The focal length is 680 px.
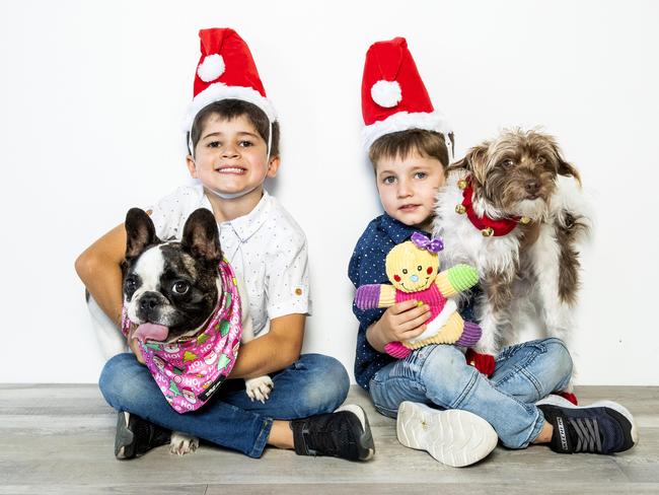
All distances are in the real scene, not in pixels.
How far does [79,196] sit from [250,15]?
975mm

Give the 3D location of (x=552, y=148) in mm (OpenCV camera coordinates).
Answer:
(681, -302, 2084)

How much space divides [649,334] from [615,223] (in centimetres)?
47

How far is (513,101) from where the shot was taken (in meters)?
2.66

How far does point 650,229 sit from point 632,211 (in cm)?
11

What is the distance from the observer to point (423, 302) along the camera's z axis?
2.08 m

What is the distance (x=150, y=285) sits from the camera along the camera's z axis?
5.98 ft

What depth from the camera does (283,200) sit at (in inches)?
106

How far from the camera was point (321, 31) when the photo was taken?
2.60 meters

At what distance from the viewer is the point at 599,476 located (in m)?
1.90

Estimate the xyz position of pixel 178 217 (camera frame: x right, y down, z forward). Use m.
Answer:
(-0.54, -0.11, 2.42)

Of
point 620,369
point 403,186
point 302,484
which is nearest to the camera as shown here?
point 302,484

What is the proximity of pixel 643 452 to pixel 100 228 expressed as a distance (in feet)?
6.85

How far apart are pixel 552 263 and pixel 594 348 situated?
0.67 meters

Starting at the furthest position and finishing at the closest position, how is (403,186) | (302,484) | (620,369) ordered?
1. (620,369)
2. (403,186)
3. (302,484)

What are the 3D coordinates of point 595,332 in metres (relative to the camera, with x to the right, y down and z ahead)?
(1.08, 0.34, 2.76)

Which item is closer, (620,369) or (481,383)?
(481,383)

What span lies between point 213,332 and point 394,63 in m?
1.11

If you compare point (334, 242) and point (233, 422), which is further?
point (334, 242)

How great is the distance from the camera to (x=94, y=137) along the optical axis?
2.66 metres

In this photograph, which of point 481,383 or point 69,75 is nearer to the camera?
point 481,383

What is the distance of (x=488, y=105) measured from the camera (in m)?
2.66

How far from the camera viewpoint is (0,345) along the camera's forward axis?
2766 millimetres
